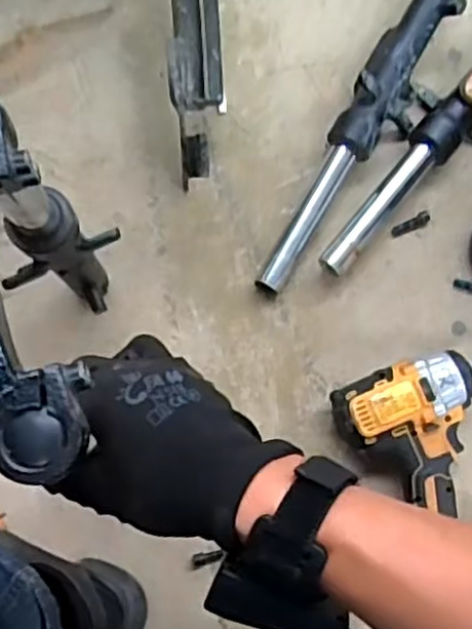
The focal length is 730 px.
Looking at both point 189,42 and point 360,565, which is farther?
point 189,42

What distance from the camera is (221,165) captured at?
0.705 m

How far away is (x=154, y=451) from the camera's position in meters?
0.333

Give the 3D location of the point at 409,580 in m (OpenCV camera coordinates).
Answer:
(0.071, 0.108, 0.289)

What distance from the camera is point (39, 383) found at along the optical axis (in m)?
0.310

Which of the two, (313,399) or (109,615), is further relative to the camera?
(313,399)

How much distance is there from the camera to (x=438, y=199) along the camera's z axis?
2.300 ft

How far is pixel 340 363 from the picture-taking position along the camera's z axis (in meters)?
0.676

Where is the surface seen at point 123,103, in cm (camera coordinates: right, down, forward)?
(-10.6, -20.0, 71.4)

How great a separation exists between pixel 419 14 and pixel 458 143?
0.400 feet

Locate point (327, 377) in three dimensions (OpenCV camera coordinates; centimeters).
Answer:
(8.6, 5.9, 67.6)

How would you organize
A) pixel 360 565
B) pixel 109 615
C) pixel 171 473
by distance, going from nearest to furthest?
pixel 360 565 → pixel 171 473 → pixel 109 615

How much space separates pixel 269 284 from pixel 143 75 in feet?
0.777

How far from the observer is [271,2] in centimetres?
72.9

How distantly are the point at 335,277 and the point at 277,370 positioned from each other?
0.103m

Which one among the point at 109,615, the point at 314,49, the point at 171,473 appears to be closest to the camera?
the point at 171,473

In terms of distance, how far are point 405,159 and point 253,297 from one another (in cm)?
19.0

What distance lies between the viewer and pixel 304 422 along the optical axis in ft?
2.201

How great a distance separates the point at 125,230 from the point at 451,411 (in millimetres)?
341

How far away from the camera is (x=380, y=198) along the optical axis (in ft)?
2.212

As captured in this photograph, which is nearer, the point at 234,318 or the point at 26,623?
the point at 26,623

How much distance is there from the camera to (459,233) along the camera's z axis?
698mm

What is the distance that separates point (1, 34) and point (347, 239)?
14.73 inches
